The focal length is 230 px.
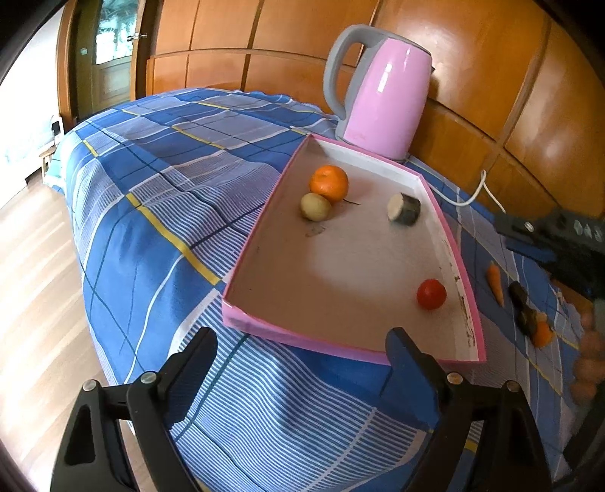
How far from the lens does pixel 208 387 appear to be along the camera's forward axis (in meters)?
0.13

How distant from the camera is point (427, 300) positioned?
16.5 cm

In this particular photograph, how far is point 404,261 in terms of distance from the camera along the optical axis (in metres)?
0.21

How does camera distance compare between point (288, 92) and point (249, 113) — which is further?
point (288, 92)

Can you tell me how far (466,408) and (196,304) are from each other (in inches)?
6.16

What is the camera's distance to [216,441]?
0.11m

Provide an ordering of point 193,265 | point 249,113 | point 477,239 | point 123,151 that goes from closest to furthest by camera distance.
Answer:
point 193,265 → point 123,151 → point 477,239 → point 249,113

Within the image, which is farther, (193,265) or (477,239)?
(477,239)

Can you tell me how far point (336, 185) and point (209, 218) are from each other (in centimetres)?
12.4

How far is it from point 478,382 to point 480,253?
222 millimetres

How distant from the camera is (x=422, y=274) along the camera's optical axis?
0.669ft

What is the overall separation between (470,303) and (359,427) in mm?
137

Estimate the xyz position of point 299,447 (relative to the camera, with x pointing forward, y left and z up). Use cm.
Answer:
(10.6, 0.1, -10.8)

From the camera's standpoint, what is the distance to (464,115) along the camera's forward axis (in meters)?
0.35

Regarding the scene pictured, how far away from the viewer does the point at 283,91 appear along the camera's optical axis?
1.858ft

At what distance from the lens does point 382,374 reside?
136 mm

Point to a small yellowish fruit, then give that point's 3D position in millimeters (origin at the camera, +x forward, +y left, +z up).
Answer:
(316,206), at (201, -14, 50)

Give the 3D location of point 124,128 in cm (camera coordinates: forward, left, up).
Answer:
(31.0, 35.9, 27.6)

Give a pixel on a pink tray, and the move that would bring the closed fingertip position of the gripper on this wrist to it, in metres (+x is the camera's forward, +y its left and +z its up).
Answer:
(340, 345), offset (-0.017, -0.021, -0.007)

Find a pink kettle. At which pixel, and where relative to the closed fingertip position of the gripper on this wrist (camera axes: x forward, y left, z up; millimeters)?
(382, 95), offset (152, -131, 304)

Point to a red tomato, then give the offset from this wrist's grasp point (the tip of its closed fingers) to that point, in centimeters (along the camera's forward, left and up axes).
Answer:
[431, 294], offset (3.3, -10.4, 1.0)

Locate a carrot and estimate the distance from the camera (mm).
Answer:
[495,282], 230 mm
